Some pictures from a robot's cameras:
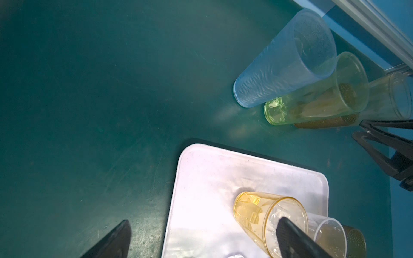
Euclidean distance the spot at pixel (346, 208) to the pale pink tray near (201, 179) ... 0.440 m.
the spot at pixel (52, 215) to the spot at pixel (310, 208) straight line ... 0.480 m.
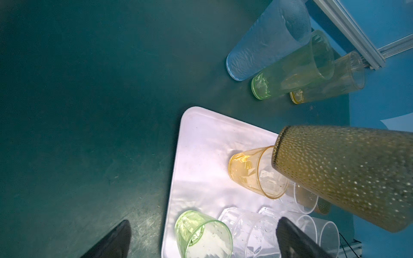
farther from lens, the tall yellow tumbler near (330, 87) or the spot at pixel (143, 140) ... The tall yellow tumbler near (330, 87).
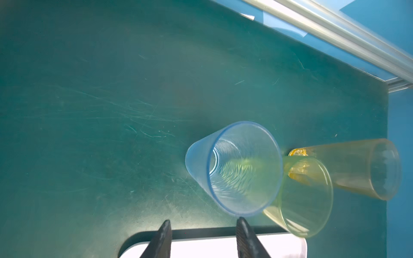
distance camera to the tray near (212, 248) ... 0.261 m.
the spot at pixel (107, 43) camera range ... 0.223 m.
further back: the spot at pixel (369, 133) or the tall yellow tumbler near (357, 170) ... The spot at pixel (369, 133).
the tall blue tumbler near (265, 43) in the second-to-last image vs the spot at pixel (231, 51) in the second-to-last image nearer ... The tall blue tumbler near (265, 43) in the second-to-last image.
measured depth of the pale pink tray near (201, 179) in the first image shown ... 0.253 m.
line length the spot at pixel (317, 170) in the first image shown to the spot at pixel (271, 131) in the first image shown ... 0.171 m.
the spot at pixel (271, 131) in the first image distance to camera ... 0.324 m.
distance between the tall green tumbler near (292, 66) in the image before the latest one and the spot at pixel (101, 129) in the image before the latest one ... 0.337 m.
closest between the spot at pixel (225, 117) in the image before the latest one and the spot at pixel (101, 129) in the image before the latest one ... The spot at pixel (101, 129) in the image before the latest one.
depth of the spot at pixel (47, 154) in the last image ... 0.196 m.
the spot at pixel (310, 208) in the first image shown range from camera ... 0.344 m.
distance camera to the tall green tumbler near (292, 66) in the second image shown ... 0.265 m.
